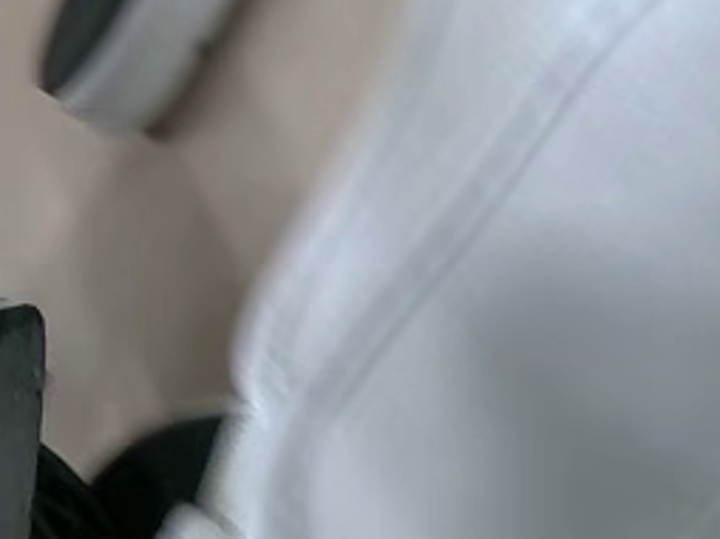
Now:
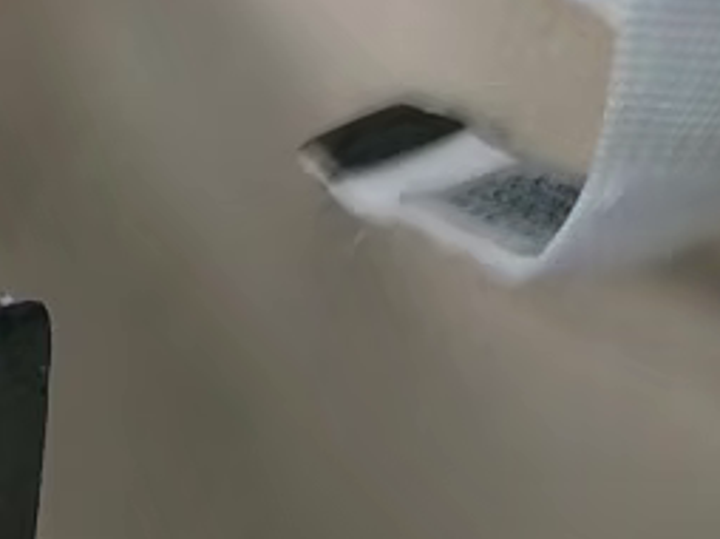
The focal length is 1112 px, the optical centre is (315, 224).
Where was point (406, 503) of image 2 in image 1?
out of view
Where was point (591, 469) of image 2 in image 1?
out of view
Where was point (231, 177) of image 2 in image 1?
out of view
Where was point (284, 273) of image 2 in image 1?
out of view
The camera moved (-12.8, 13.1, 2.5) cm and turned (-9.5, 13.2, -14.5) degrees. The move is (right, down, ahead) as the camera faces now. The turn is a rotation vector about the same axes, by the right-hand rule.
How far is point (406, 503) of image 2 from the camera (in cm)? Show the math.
In image 1: out of view, so can't triangulate
Depth by eye ≈ 14.1 cm
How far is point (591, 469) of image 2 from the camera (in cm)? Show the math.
In image 1: out of view, so can't triangulate
Depth by eye ≈ 12.8 cm
